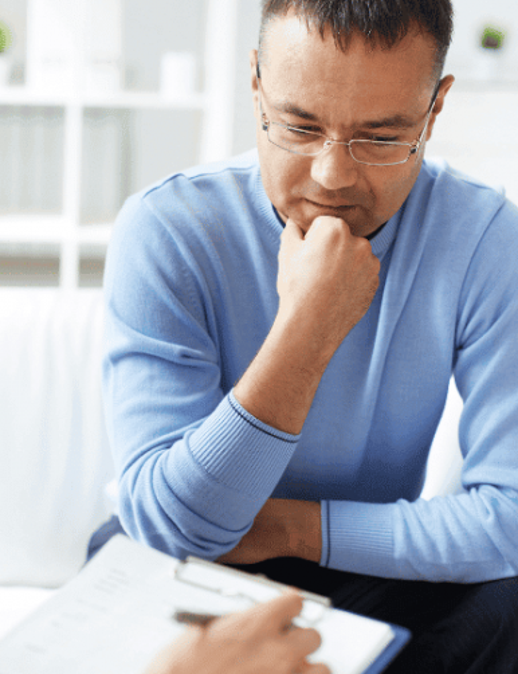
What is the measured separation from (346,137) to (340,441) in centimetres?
40

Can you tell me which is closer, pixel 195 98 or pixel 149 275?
pixel 149 275

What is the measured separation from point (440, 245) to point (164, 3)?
2.53 m

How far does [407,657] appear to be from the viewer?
3.51 feet

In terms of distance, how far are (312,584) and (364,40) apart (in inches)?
26.8

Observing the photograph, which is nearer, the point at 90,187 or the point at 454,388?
the point at 454,388

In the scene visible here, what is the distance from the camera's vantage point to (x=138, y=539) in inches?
39.7

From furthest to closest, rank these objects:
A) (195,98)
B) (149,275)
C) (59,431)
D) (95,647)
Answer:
(195,98)
(59,431)
(149,275)
(95,647)

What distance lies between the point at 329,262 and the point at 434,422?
1.03 ft

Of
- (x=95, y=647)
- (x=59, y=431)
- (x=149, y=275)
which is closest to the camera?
(x=95, y=647)

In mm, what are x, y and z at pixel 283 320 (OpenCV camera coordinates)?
(29, -19, 985)

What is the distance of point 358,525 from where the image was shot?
3.43 feet

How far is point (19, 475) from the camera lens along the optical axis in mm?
1354

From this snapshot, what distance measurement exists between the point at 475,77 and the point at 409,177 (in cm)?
250

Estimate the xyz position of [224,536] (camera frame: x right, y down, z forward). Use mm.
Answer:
(-39, 225, 953)

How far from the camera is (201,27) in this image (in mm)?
3403

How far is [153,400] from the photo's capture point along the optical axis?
3.32 ft

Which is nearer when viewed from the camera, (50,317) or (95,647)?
(95,647)

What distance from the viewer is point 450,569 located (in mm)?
1041

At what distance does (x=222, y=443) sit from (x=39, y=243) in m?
2.75

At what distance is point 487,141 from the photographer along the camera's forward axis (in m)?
3.33

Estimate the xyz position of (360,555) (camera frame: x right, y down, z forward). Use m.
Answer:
(0.12, 0.27, 1.04)

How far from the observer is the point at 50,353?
140cm
